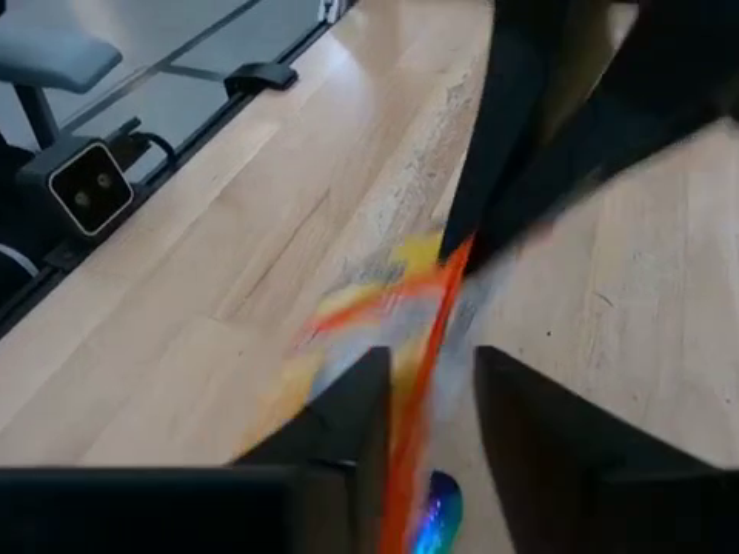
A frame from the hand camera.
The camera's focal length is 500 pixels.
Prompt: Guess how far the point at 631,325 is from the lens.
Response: Approx. 0.237 metres.

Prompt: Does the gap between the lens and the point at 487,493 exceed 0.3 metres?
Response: No.

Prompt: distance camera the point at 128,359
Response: Approx. 0.251 metres.

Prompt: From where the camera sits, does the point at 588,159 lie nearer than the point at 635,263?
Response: Yes.

